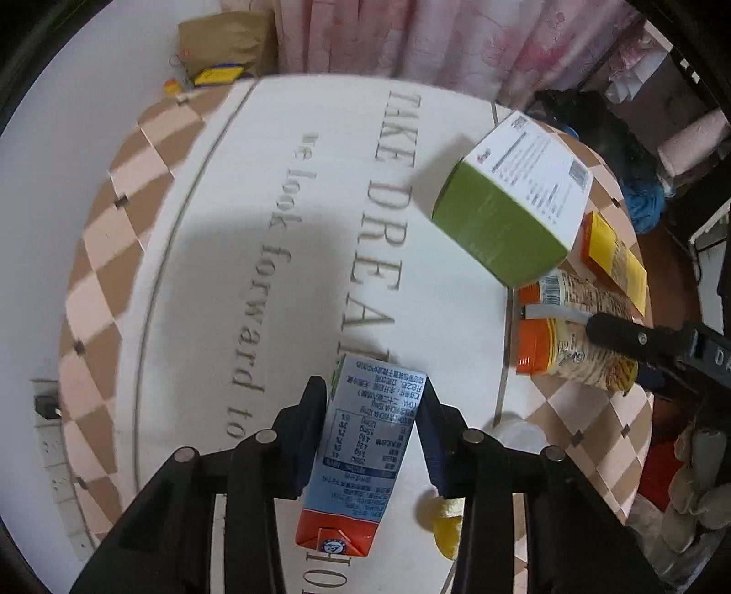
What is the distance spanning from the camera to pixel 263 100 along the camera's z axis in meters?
0.171

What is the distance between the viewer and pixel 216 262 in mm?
144

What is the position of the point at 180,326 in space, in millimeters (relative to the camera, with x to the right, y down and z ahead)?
(-108, 9, 135)

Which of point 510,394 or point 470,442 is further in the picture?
point 510,394

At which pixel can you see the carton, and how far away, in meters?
(361,453), 0.088 meters

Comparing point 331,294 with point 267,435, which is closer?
point 267,435

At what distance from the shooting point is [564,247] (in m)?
0.107

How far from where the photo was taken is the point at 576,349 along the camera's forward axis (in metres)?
0.128

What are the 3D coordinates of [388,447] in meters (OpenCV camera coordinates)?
(0.007, 0.048, 0.090)

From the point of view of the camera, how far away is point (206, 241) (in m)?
0.146

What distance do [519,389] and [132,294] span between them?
9.93 inches

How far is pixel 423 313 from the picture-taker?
0.151 m

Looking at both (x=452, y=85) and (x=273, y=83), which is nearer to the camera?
(x=273, y=83)

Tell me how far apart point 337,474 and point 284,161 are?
17.8 cm

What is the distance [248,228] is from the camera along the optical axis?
150 millimetres

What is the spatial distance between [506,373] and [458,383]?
0.108 feet

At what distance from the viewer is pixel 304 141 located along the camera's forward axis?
16.6 centimetres

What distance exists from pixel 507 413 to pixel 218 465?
152mm
